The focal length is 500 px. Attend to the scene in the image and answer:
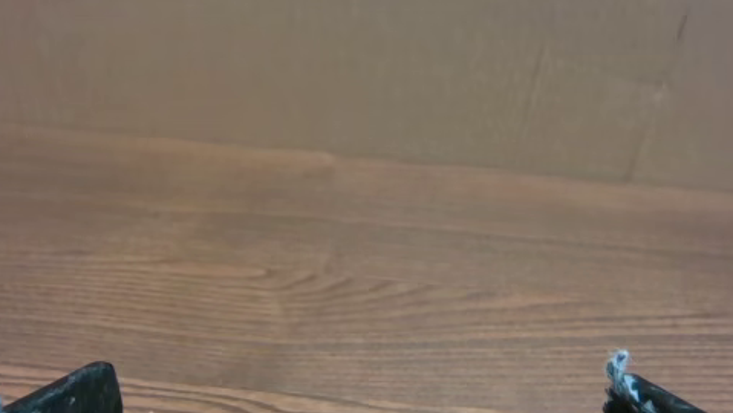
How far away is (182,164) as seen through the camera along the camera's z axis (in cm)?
57.0

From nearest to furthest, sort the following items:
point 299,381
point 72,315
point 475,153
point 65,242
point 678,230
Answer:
point 299,381 < point 72,315 < point 65,242 < point 678,230 < point 475,153

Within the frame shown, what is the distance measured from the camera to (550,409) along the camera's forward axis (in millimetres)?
303

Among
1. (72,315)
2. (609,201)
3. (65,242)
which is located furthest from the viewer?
(609,201)

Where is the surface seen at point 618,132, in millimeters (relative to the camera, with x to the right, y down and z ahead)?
(305, -90, 597)

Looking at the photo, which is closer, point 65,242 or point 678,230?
point 65,242

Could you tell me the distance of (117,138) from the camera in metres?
0.62

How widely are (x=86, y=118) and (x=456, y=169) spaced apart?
18.58 inches

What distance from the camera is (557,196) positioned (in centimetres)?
56.5

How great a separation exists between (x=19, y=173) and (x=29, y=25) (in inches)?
7.56

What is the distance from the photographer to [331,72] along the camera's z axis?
587 mm

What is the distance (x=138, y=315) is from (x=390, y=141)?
14.53 inches

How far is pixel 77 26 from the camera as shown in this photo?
582 millimetres

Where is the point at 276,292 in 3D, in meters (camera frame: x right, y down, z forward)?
(-0.069, 0.066, 0.381)

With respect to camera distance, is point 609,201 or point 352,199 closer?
point 352,199

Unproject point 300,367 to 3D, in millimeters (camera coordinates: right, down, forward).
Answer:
(-42, 104, 318)

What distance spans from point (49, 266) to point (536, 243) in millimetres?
420

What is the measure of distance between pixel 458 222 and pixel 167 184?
0.30 metres

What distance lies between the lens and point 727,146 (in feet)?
1.96

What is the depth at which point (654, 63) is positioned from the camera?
0.56m

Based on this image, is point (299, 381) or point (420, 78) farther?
point (420, 78)

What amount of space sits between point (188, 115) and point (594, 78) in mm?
488

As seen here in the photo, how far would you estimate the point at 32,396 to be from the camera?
75 millimetres
